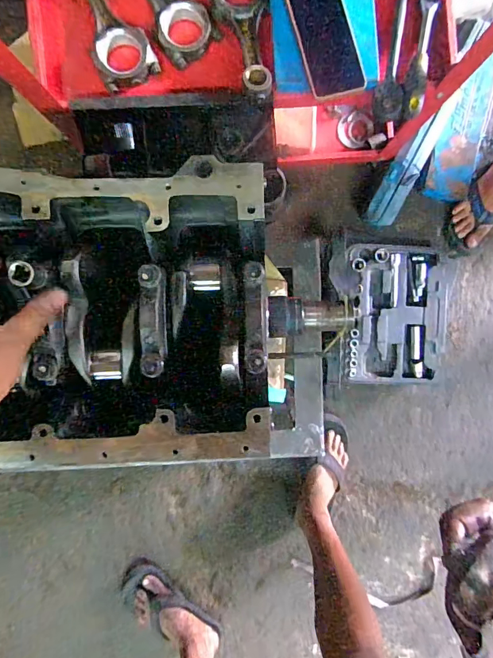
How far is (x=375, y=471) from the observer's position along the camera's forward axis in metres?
1.084

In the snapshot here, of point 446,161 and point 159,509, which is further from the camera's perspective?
point 159,509

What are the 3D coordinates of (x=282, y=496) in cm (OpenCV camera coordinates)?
(9.4, 42.3, 108.8)

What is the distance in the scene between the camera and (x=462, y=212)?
1.019 metres

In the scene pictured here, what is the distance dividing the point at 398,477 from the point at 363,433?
0.149 metres

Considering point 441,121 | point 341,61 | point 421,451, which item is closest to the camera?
point 341,61

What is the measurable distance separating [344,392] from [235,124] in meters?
0.655

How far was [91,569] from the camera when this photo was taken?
3.653 feet

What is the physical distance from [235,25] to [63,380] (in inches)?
22.69

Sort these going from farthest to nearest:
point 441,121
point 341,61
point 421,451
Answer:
point 421,451, point 441,121, point 341,61

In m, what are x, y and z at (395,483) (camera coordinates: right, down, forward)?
(0.384, 0.393, 1.077)

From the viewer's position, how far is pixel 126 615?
1109 mm

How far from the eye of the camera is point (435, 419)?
3.527 feet

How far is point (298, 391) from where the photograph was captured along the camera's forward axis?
748 millimetres

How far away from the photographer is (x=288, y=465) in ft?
3.532

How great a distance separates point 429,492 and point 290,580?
41.8 centimetres

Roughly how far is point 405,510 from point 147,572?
0.664m

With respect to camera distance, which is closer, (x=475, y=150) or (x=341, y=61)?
(x=341, y=61)

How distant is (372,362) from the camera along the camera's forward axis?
1.036 meters

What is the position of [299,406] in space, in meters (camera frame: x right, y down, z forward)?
(0.095, 0.135, 0.750)

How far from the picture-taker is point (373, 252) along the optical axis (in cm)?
99.4

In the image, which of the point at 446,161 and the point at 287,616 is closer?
the point at 446,161

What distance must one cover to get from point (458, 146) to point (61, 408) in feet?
3.387
